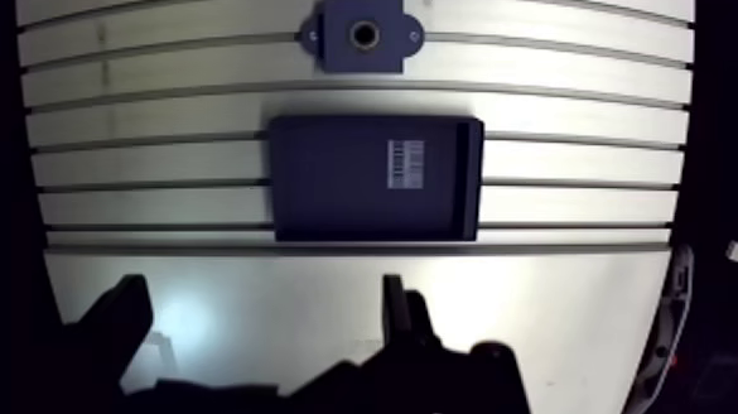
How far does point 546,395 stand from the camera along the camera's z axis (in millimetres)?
593

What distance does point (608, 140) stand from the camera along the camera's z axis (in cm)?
50.2

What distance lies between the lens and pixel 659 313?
56.8 centimetres

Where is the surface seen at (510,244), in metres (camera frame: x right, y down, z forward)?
(0.160, 0.041, 0.532)

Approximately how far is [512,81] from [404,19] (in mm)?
129

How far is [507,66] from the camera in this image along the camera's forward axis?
469mm

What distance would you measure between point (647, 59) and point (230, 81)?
1.519 feet

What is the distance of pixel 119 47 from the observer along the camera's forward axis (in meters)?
0.448

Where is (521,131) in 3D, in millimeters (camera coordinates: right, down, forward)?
(162, -81, 494)

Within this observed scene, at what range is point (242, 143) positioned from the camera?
19.21 inches

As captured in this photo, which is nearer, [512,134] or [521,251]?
[512,134]

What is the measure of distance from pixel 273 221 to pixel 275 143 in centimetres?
9.4

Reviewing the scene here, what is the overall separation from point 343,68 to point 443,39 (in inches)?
4.28

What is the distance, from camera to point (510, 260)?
52.7 cm

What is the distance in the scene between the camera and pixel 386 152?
489 mm

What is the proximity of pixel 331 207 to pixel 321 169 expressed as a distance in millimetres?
42

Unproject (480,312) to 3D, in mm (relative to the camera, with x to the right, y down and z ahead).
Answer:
(131, 122, 547)

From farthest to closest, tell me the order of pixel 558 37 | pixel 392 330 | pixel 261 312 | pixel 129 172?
pixel 261 312 > pixel 129 172 > pixel 558 37 > pixel 392 330

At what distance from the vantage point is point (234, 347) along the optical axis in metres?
0.555

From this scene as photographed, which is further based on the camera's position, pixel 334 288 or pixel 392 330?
pixel 334 288

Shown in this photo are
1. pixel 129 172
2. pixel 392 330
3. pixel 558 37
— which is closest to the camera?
pixel 392 330

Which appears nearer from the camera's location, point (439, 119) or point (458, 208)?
point (439, 119)

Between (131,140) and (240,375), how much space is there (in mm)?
315
